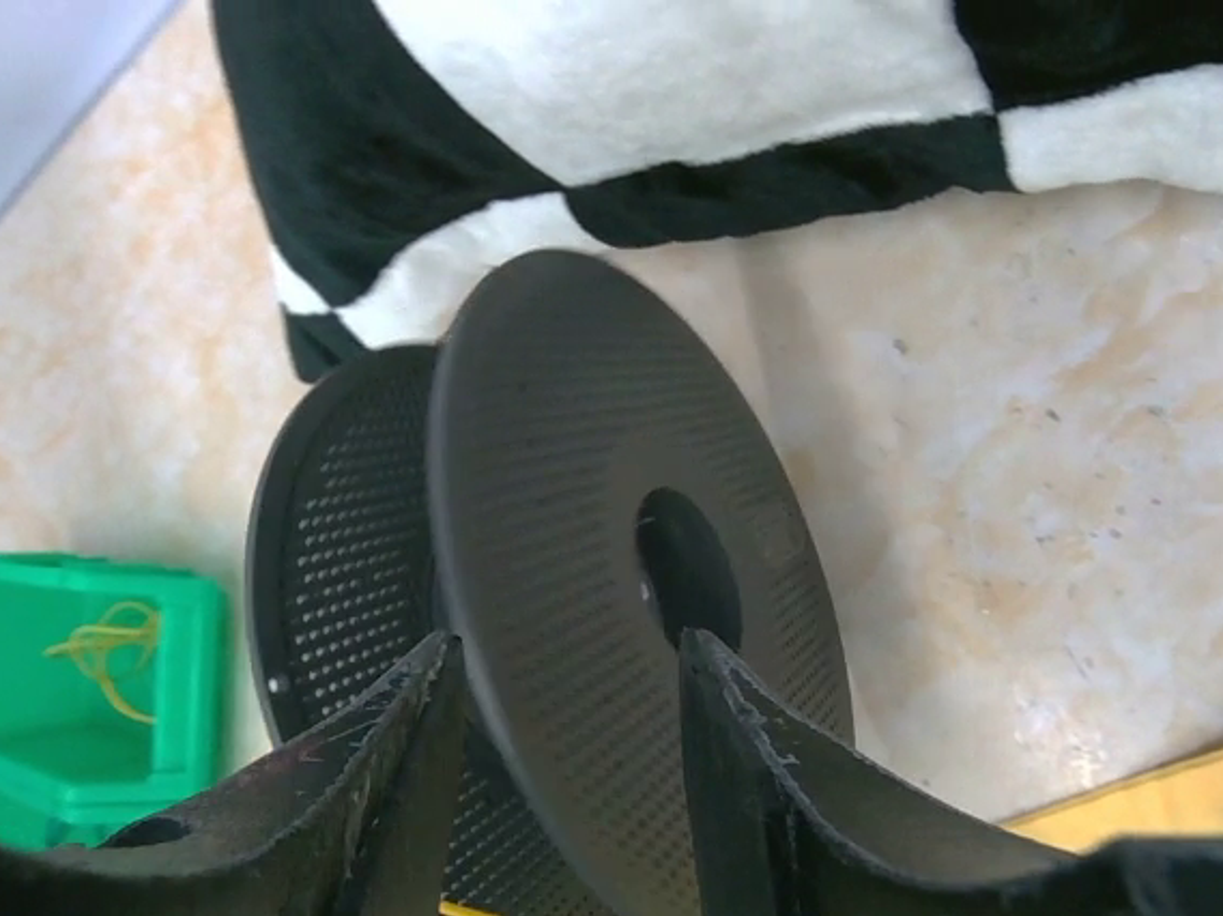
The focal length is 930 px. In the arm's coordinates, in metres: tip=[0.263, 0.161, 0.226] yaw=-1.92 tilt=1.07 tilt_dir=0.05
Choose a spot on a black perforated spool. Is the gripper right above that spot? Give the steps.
Black perforated spool: pixel (611, 482)
Going straight down, the gripper lands at: (929, 618)
Gap right in the image ≈ -0.039 m
Gap up in the image ≈ 0.036 m
Image right, in the arm's axes = (cos(yaw), sin(yaw)) = (cos(-1.92), sin(-1.92)) = (-0.342, -0.940)
Image up, in the arm's axes = (-sin(yaw), cos(yaw)) = (0.940, -0.342)
Move = gap right × image right + gap up × image up = -0.039 × (-0.342, -0.940) + 0.036 × (0.940, -0.342) = (0.047, 0.024) m
New position = tip + move = (0.263, 0.161) + (0.047, 0.024) = (0.310, 0.185) m
Length of the move = √(0.047² + 0.024²) = 0.053 m
Lined up (within 0.02 m)? 0.053 ≥ 0.02, so no
